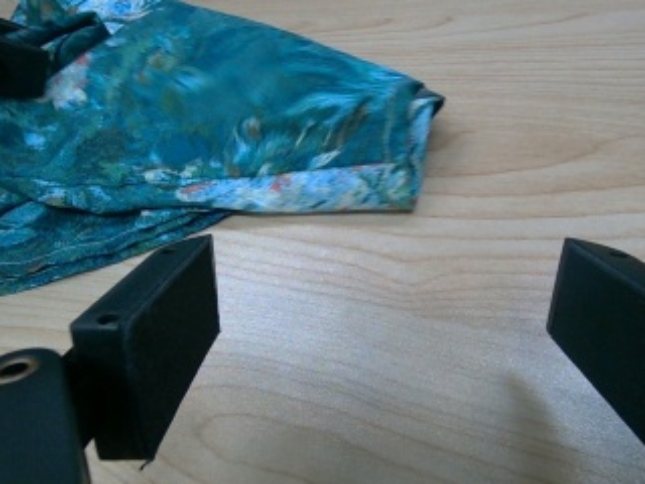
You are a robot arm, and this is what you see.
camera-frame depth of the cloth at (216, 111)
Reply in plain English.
0.181 m, roughly.

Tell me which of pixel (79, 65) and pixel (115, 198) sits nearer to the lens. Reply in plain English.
Pixel (115, 198) is nearer the lens.

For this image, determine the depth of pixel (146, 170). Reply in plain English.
I'd estimate 0.175 m.

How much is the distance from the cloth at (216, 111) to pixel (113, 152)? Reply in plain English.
approx 0.046 m

